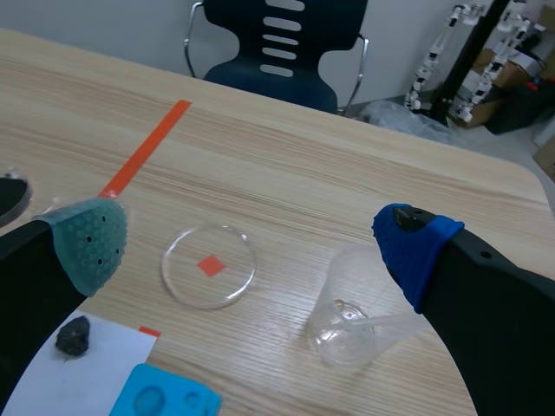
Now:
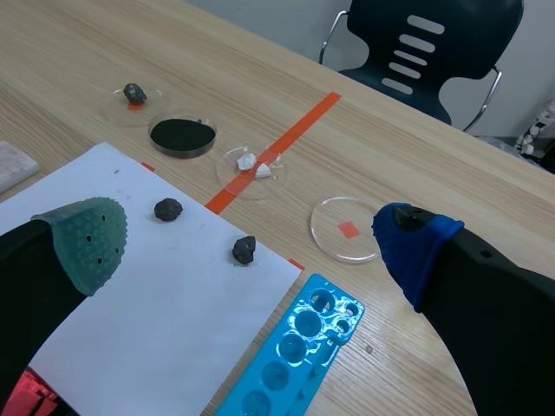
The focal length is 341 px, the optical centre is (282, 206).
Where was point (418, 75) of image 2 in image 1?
[294, 56]
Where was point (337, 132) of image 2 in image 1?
[189, 147]
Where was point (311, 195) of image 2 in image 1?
[162, 234]
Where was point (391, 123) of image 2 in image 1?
[251, 122]
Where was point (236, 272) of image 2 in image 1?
[67, 369]
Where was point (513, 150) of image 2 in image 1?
[403, 109]
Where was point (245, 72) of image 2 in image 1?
[69, 98]
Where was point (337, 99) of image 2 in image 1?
[187, 107]
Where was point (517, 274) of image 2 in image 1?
on the gripper
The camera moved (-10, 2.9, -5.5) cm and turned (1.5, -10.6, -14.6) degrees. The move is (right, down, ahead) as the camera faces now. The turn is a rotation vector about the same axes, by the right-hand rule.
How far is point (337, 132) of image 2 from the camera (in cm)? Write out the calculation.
Match in image 1: (189, 147)
Lens distortion: small
Corrected for the turn = (189, 147) rotated by (-1.5, 10.6, 14.6) degrees = (270, 145)
Shift in x = 270 - 337 = -67 px
Pixels from centre = 270 - 282 = -12 px
Depth = (focal length * move right - pixels from centre * move ahead) / shift = (341 * (-10) - (-12) * (-5.5)) / (-67) = (-3410 - 66) / (-67) = -3476 / (-67) = 51.9 cm
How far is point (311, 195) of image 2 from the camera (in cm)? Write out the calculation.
Match in image 1: (162, 234)
Lens distortion: small
Corrected for the turn = (162, 234) rotated by (-1.5, 10.6, 14.6) degrees = (224, 219)
Shift in x = 224 - 311 = -87 px
Pixels from centre = 224 - 282 = -58 px
Depth = (focal length * move right - pixels from centre * move ahead) / shift = (341 * (-10) - (-58) * (-5.5)) / (-87) = (-3410 - 319) / (-87) = -3729 / (-87) = 42.9 cm
